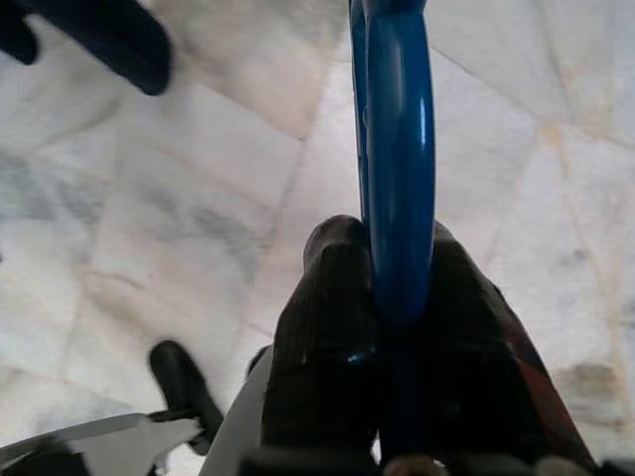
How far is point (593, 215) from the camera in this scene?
1.990 ft

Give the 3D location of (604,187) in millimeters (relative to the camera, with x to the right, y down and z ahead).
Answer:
(432, -70, 606)

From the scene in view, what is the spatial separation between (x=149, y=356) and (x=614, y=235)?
2.393 ft

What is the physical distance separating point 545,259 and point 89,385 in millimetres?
745

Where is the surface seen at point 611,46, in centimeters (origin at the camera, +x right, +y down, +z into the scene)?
(44.6, -28.6, 61.3)

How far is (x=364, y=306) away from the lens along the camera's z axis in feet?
0.198

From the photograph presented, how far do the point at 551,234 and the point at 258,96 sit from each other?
50.5 cm

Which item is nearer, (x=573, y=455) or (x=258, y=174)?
(x=573, y=455)

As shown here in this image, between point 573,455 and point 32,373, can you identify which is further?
point 32,373

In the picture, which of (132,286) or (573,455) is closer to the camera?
(573,455)

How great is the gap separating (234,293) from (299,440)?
0.592 m

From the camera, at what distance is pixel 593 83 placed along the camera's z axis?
61.2cm

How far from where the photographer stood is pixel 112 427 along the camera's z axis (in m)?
0.403

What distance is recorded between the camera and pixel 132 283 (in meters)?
0.655

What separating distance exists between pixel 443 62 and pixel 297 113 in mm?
242

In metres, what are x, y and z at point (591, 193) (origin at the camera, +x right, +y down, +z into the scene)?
(0.413, -0.061, 0.607)

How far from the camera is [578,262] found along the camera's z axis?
1.994 ft

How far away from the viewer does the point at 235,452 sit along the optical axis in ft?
0.250

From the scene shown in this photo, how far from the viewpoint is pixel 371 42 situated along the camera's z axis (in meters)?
0.063

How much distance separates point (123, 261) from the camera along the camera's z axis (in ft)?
2.163

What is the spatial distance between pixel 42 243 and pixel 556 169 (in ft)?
2.747
